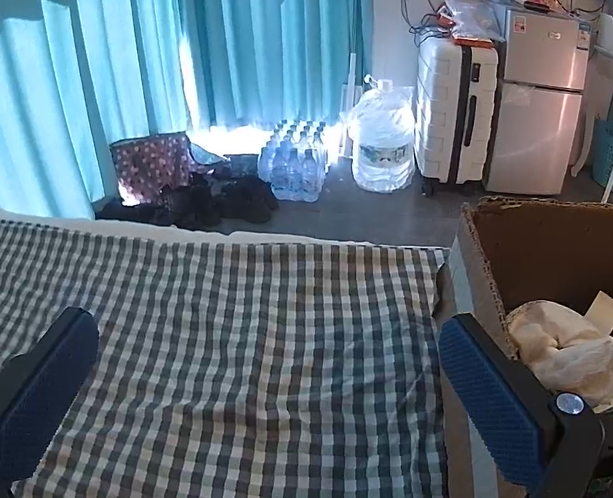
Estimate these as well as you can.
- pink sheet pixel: no pink sheet in view
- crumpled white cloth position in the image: 570,343
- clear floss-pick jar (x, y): not visible
